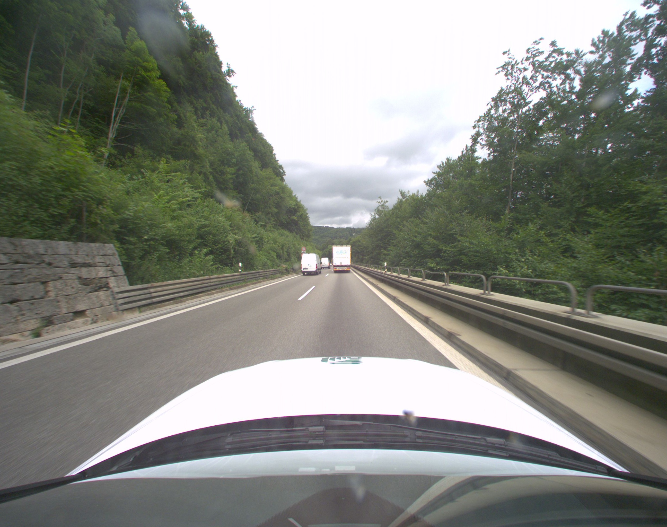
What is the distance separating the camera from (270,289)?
15139mm

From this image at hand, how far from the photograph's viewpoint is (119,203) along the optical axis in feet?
30.7

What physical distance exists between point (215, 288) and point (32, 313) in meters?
7.63

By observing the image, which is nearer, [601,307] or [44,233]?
[44,233]

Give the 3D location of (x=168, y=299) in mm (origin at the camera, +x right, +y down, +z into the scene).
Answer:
(-6361, 1394, 9365)

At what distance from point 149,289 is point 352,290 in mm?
8918

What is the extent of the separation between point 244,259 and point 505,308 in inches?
759

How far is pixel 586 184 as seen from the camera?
15345mm

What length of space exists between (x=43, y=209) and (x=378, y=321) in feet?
28.9

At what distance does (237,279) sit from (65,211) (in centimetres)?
949

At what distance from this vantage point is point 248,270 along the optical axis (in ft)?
66.6

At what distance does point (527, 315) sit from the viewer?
3.79 meters

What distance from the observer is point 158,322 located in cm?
673

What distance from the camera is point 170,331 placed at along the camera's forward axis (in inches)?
228

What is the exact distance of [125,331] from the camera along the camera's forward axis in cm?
585

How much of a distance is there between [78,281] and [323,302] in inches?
275

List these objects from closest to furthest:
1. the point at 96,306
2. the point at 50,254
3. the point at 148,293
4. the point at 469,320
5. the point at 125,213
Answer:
the point at 469,320
the point at 50,254
the point at 96,306
the point at 148,293
the point at 125,213

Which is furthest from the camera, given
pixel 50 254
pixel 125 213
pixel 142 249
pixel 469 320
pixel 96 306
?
pixel 142 249

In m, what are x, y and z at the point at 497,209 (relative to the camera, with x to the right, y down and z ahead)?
(16.14, -5.22, 25.27)

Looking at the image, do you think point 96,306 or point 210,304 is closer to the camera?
point 96,306

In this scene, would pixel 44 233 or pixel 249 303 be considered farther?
pixel 249 303

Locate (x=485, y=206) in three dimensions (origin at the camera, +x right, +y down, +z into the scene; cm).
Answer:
(1355, -500, 2288)

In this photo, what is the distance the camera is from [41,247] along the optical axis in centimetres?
578
